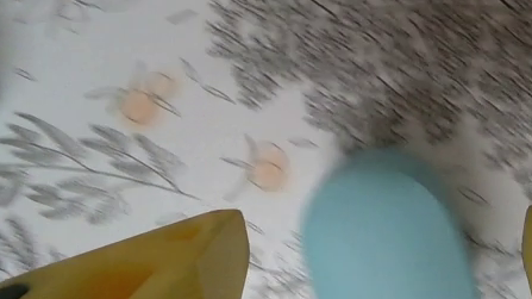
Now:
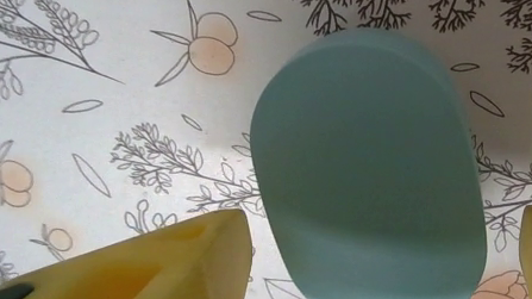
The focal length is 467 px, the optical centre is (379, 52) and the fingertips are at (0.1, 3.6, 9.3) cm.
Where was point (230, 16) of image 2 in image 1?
[278, 144]
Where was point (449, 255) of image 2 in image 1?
out of view
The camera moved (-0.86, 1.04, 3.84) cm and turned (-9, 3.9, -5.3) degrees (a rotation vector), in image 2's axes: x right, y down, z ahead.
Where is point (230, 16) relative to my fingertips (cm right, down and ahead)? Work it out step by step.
Same point in image 1: (278, 144)
Lens distortion: small
Corrected for the turn = (278, 144) rotated by (9, -3.9, 5.3) degrees = (241, 59)
Parallax in y = 59 - 16 = 43 px
Pixels from centre = 59 - 52 = 7 px
Depth = (focal length * move down - pixels from centre * move ahead) / parallax = (467 * 1.04 - 7 * 3.84) / 43 = (485.68 - 26.88) / 43 = 458.8 / 43 = 10.7 cm
Right of the camera = (x - centre x) * depth / focal length = (230 - 379) * 10.7 / 467 = -3.4 cm
Down from the camera = (y - centre y) * depth / focal length = (16 - 52) * 10.7 / 467 = -0.8 cm
From the fingertips = (right, down, depth) - fingertips = (-3.4, -0.8, 10.7) - (0.1, 3.6, 9.3) = (-3.5, -4.4, 1.4) cm
If I closed now, would that point be between the fingertips? no
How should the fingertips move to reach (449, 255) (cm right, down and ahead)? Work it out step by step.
Same point in image 1: out of view, so can't triangulate
Depth by eye: about 8.3 cm
Right of the camera = (x - centre x) * depth / focal length = (449 - 379) * 8.3 / 467 = 1.2 cm
Down from the camera = (y - centre y) * depth / focal length = (255 - 52) * 8.3 / 467 = 3.6 cm
From the fingertips = (right, down, depth) - fingertips = (1.2, 3.6, 8.3) - (0.1, 3.6, 9.3) = (1.1, 0.0, -1.0) cm
If I closed now, would that point be between the fingertips? yes
